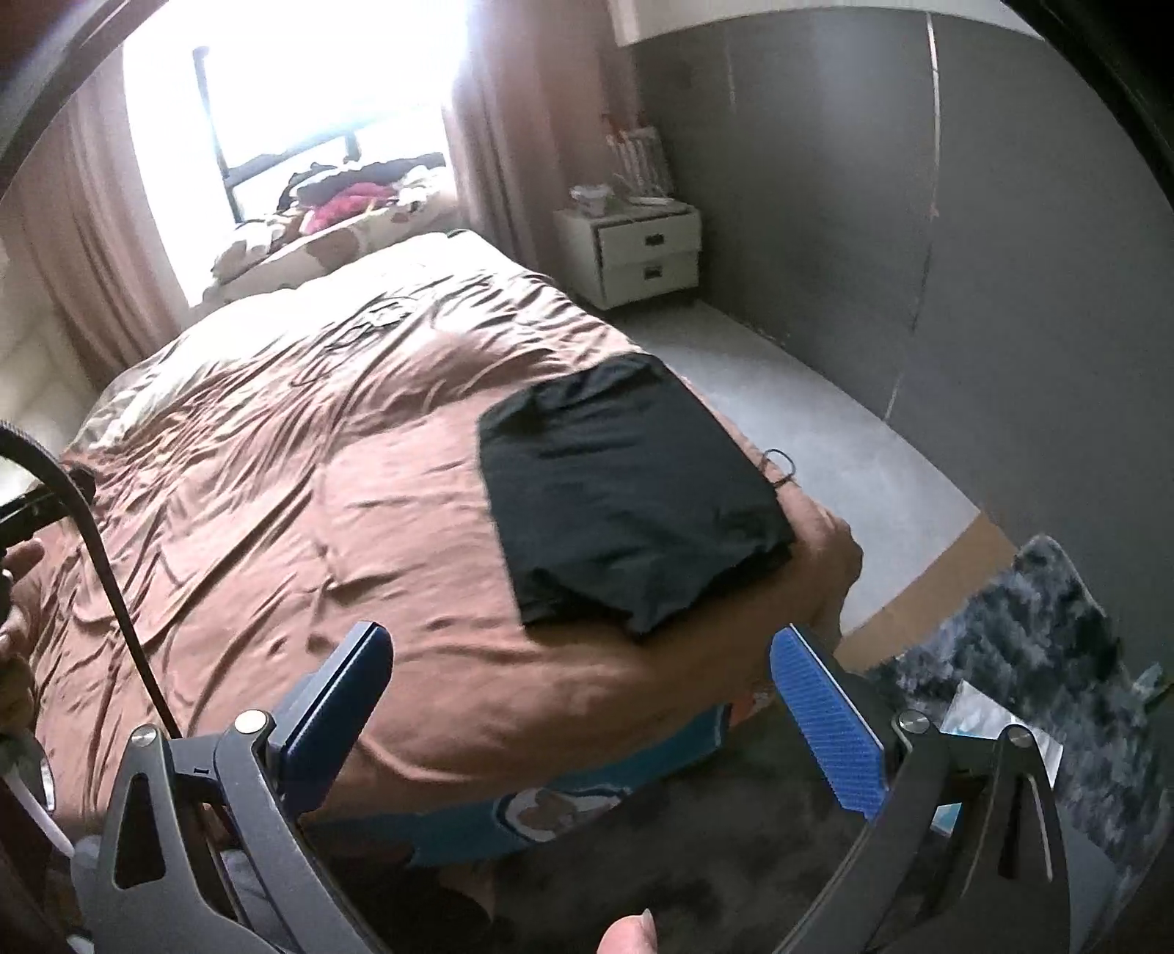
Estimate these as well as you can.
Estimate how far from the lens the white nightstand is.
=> roughly 1552 mm
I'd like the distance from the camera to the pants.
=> roughly 415 mm
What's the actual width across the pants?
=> roughly 246 mm
